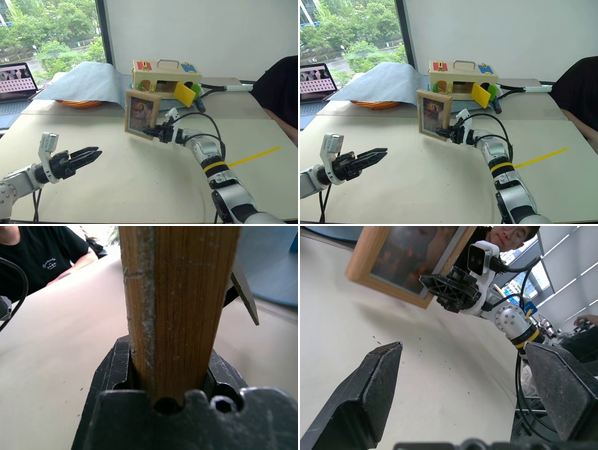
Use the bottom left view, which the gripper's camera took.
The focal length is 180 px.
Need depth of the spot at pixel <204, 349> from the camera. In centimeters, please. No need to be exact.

6

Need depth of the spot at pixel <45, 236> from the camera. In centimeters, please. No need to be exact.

81

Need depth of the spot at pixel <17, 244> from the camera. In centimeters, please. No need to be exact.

77

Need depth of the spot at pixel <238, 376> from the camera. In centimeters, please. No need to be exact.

7

